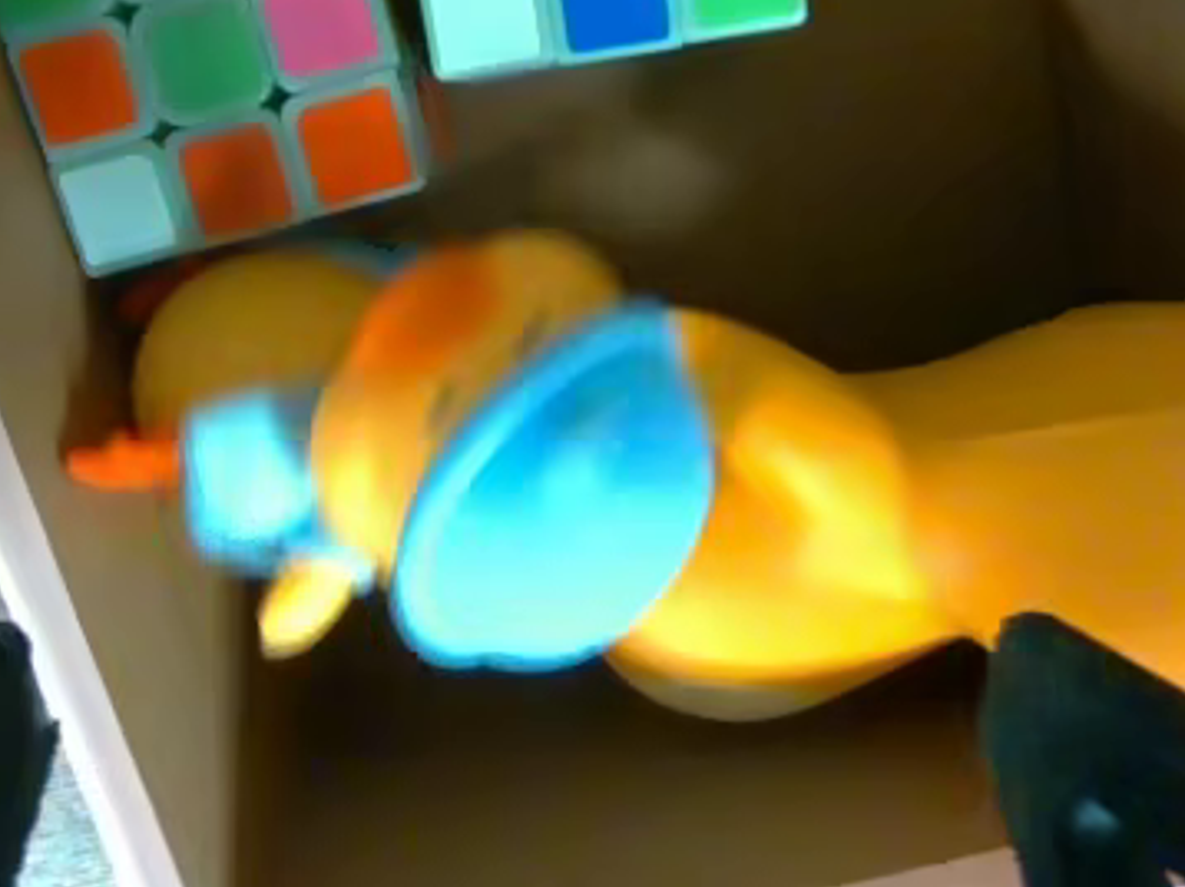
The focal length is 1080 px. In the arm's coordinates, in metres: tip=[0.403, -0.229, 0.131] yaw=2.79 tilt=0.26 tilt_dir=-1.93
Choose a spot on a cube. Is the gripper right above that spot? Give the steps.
Cube: pixel (203, 64)
Going straight down, the gripper lands at: (519, 490)
Gap right in the image ~ -0.047 m
Gap up in the image ~ 0.054 m
Image right, in the arm's axes = (cos(yaw), sin(yaw)) = (cos(2.79), sin(2.79)) = (-0.939, 0.344)
Image up, in the arm's axes = (-sin(yaw), cos(yaw)) = (-0.344, -0.939)
Move = gap right * image right + gap up * image up = -0.047 * (-0.939, 0.344) + 0.054 * (-0.344, -0.939) = (0.026, -0.067) m
Target = tip + move = (0.403, -0.229) + (0.026, -0.067) = (0.429, -0.296) m
Distance to move = sqrt(0.026**2 + (-0.067)**2) = 0.072 m
Lined up (within 0.02 m)? 0.072 >= 0.02, so no
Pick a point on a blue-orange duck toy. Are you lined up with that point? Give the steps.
Blue-orange duck toy: pixel (511, 445)
Going straight down, the gripper lands at: (519, 490)
Gap right in the image ~ -0.001 m
Gap up in the image ~ 0.006 m
Image right, in the arm's axes = (cos(yaw), sin(yaw)) = (cos(2.79), sin(2.79)) = (-0.939, 0.344)
Image up, in the arm's axes = (-sin(yaw), cos(yaw)) = (-0.344, -0.939)
Move = gap right * image right + gap up * image up = -0.001 * (-0.939, 0.344) + 0.006 * (-0.344, -0.939) = (-0.001, -0.006) m
Target = tip + move = (0.403, -0.229) + (-0.001, -0.006) = (0.402, -0.235) m
Distance to move = sqrt((-0.001)**2 + (-0.006)**2) = 0.006 m
Lined up (within 0.02 m)? 0.006 < 0.02, so yes
